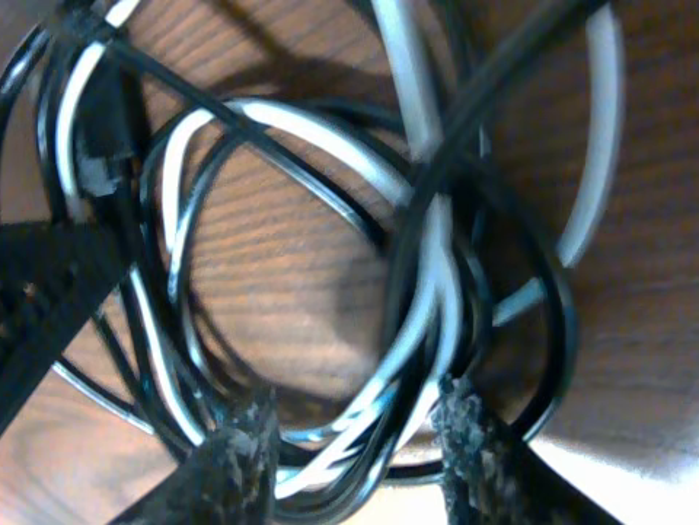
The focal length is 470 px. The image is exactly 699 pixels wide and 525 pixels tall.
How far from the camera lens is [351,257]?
0.100 metres

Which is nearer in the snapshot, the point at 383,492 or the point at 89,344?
the point at 383,492

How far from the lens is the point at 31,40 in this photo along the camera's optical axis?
13.0 cm

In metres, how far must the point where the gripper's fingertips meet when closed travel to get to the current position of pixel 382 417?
0.010

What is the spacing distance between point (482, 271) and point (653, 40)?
0.136 ft

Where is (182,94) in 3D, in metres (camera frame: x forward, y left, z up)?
(0.105, 0.037, 0.038)

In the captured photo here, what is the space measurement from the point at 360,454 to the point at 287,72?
0.280 feet

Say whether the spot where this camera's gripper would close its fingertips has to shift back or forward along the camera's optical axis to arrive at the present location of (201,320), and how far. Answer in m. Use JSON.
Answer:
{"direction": "forward", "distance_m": 0.040}

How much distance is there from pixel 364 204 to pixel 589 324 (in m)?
0.046

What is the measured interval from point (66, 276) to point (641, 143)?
12.8 cm

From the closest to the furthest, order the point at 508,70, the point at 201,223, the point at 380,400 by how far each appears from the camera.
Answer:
1. the point at 508,70
2. the point at 380,400
3. the point at 201,223

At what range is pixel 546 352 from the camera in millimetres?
84

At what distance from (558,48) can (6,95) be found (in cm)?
15.5

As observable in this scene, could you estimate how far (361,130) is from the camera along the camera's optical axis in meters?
0.088

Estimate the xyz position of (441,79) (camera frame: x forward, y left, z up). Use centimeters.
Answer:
(7.8, -1.5, 3.0)

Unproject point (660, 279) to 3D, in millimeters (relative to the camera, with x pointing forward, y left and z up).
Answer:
(73, -48, -3)

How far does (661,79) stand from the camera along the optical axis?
65 mm

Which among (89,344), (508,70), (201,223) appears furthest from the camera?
(89,344)

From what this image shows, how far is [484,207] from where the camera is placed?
0.080m

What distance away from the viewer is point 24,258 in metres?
0.112

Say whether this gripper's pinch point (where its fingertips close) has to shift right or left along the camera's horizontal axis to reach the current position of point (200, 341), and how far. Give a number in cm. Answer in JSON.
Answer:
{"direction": "left", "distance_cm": 4.4}

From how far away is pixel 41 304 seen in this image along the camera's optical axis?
0.383 ft

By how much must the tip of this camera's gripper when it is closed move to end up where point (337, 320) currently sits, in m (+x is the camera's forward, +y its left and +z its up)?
(0.013, 0.002, 0.021)

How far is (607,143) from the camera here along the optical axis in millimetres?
70

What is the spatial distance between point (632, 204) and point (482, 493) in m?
0.048

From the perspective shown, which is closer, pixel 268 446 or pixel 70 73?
pixel 268 446

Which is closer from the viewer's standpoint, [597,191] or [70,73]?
[597,191]
